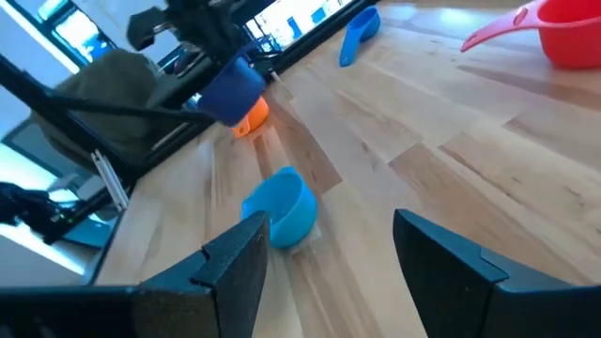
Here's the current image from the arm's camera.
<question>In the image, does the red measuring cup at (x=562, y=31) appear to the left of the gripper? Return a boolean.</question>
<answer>false</answer>
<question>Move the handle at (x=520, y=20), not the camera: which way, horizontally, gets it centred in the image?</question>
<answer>left</answer>
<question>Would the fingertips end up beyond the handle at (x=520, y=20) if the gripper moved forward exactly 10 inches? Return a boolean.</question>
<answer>true</answer>
